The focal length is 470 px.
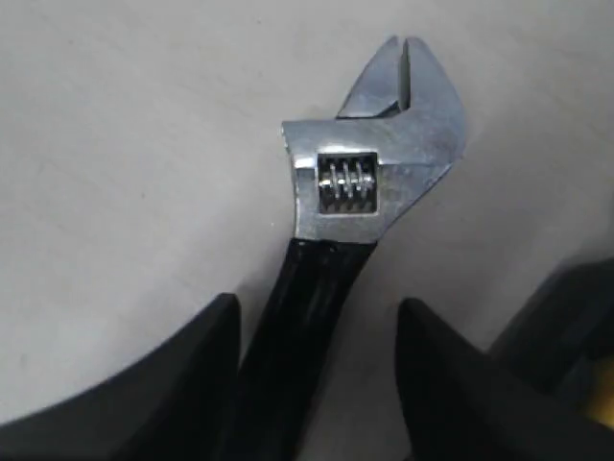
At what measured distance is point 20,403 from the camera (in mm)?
130

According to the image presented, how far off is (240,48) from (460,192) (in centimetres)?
7.6

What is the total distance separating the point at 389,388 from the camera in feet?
0.424

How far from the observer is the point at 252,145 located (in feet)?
0.450

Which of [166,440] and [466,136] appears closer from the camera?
[166,440]

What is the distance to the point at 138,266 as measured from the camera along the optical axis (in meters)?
0.134

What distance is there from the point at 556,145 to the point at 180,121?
10.8 centimetres

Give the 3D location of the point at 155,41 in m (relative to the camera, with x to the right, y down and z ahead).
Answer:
(-0.044, -0.049, 0.139)

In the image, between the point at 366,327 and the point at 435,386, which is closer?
the point at 435,386

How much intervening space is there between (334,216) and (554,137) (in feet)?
0.225

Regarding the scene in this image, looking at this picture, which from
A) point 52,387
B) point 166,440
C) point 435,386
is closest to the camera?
point 166,440

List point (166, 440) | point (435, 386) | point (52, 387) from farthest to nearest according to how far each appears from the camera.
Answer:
point (52, 387)
point (435, 386)
point (166, 440)

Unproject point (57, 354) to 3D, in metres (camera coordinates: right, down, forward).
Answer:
(-0.069, 0.039, 0.131)

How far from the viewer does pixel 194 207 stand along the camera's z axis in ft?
0.445

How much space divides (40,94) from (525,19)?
144 millimetres

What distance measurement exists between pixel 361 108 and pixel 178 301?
0.073m

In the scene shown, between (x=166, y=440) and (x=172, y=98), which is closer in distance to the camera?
(x=166, y=440)

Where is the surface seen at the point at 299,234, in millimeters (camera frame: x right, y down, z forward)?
(-2, 6, 123)

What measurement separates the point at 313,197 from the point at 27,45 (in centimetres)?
9.9

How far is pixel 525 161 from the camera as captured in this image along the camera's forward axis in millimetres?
136

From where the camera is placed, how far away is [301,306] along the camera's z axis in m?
0.120

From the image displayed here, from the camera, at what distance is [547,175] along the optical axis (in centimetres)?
13.5

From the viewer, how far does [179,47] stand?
0.453 feet
